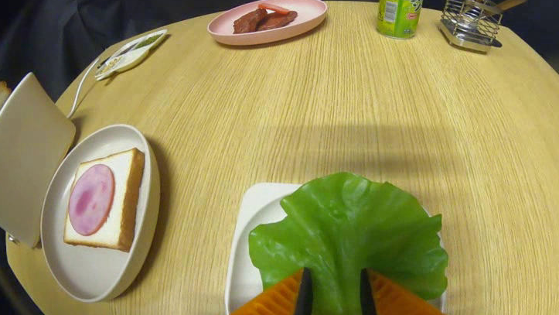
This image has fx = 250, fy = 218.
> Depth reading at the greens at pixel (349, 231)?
14.5 cm.
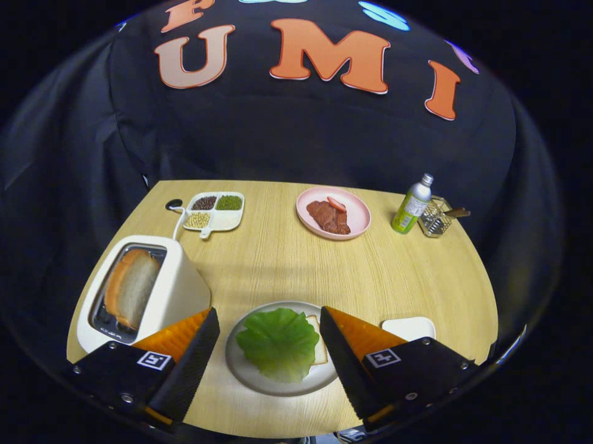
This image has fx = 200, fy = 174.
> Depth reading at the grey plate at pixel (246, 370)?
21.5 cm.
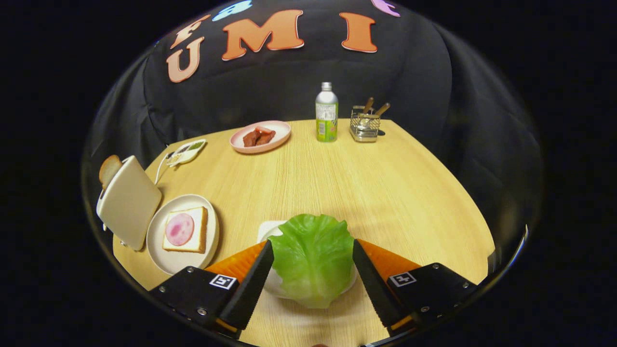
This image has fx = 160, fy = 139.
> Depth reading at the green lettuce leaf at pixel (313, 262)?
15.7 cm.
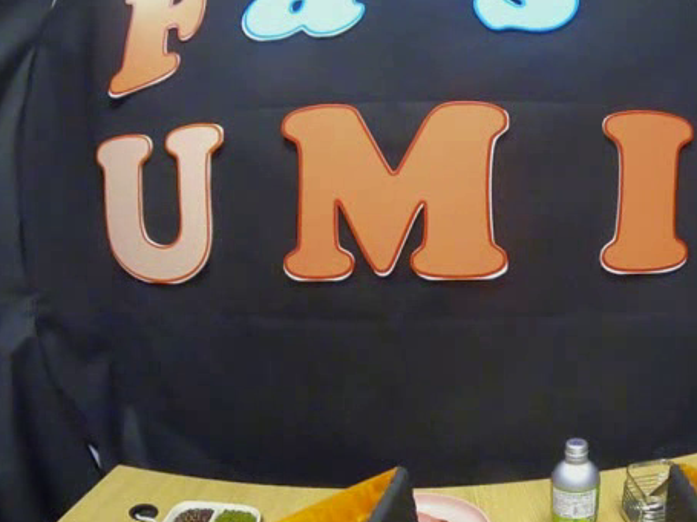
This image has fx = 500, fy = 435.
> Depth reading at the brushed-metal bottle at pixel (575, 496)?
47.9 cm.
